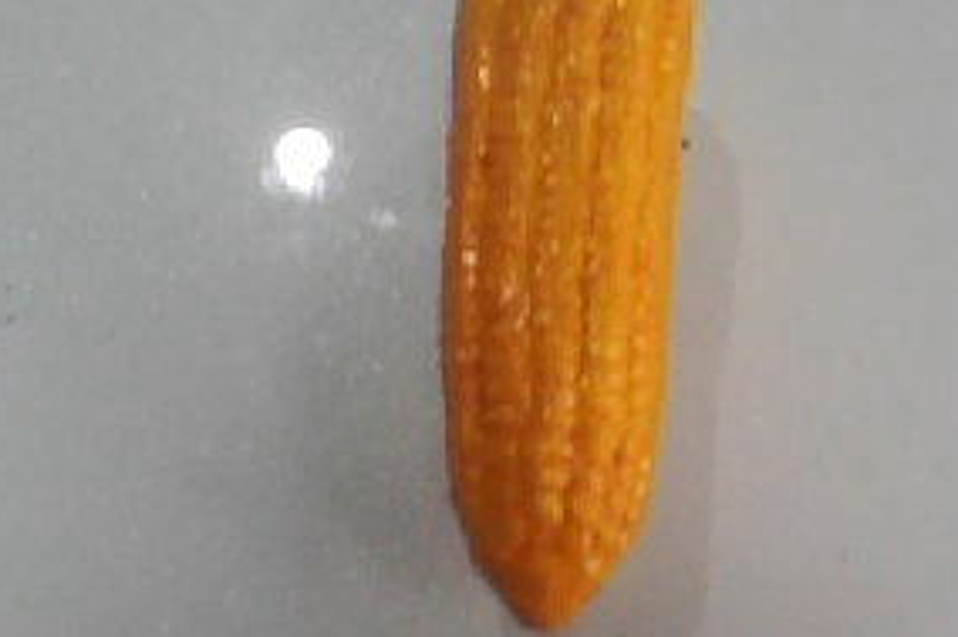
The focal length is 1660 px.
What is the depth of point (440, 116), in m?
0.35
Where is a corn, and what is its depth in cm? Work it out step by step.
Pixel: (578, 1)
Endpoints: (445, 258), (670, 272)
Size in pixels = √((670 − 445)² + (272 − 258)²) = 225 px
True size ≈ 4.1 cm
Distance from the camera = focal length × true size ÷ size in pixels = 1660 × 4.1 ÷ 225 = 30.2 cm
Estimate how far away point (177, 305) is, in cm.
33.6
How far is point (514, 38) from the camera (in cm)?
30.6
